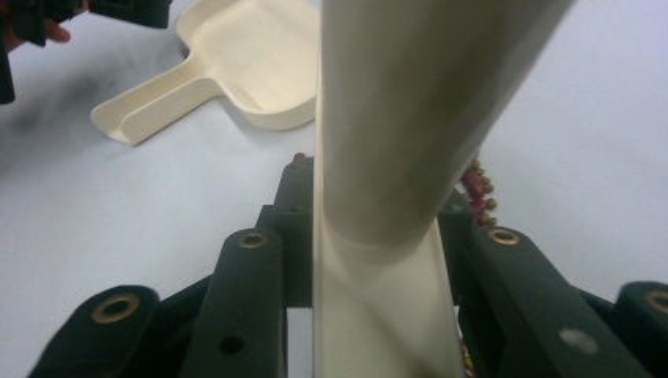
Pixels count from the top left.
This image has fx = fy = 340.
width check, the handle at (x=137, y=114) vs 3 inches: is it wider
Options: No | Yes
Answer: No
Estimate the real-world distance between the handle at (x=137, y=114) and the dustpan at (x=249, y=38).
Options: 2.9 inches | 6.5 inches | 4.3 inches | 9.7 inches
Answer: 4.3 inches
